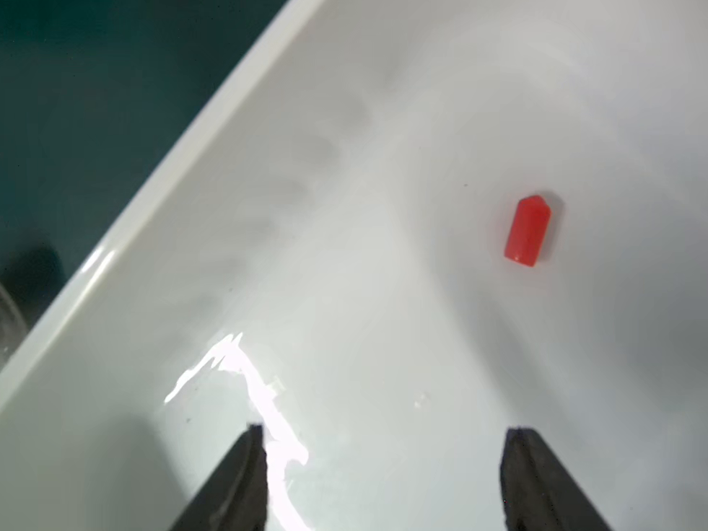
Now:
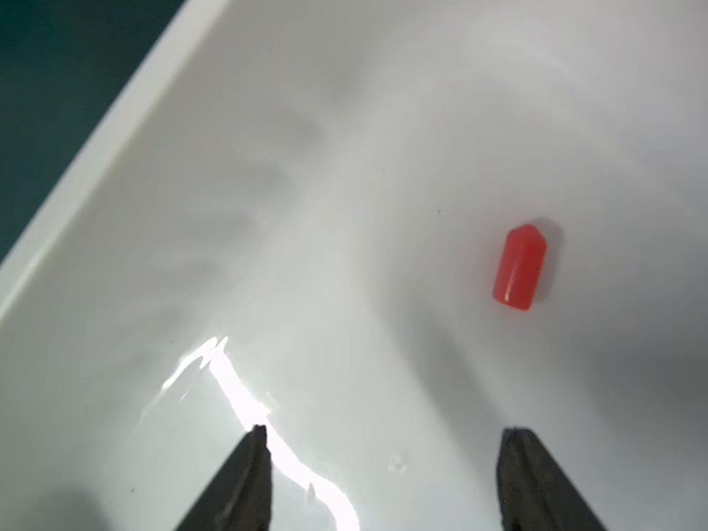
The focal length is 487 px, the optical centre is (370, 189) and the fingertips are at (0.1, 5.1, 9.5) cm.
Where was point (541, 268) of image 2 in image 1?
[545, 232]
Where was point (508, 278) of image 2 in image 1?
[517, 240]
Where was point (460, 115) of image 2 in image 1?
[484, 102]
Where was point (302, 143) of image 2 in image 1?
[354, 125]
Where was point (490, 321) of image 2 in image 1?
[506, 273]
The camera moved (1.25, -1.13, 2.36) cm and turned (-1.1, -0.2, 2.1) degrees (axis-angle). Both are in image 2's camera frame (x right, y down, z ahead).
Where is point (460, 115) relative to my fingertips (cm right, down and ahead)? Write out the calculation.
In image 1: (484, 102)
Lens distortion: small, but non-square pixels can throw off triangulation
Depth by eye: about 13.5 cm
Right of the camera: about 2.5 cm
Down from the camera: about -1.9 cm
From the fingertips = (right, down, depth) - fingertips = (2.5, -1.9, 13.5) - (0.1, 5.1, 9.5) = (2.4, -7.0, 4.0) cm
Between the fingers? no
